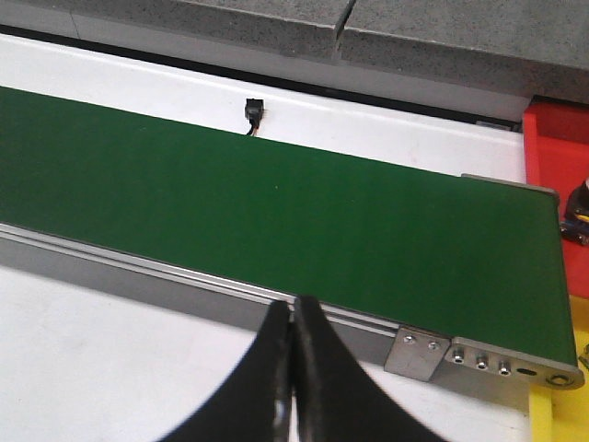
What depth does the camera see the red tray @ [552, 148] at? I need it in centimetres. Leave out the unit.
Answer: 50.9
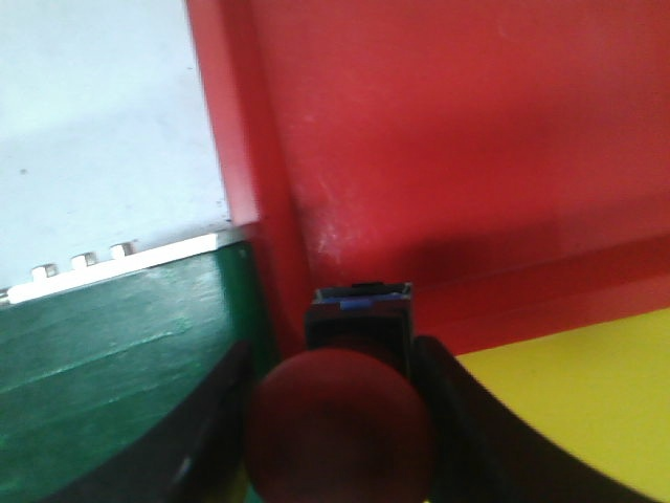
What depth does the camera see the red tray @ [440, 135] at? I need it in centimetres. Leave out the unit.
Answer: 23.2
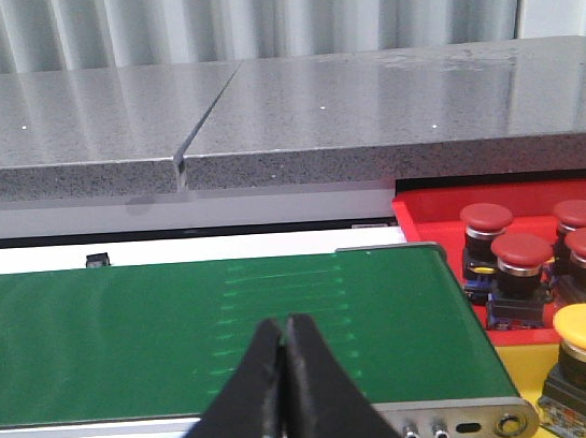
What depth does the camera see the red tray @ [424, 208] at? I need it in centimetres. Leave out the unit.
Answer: 56.0
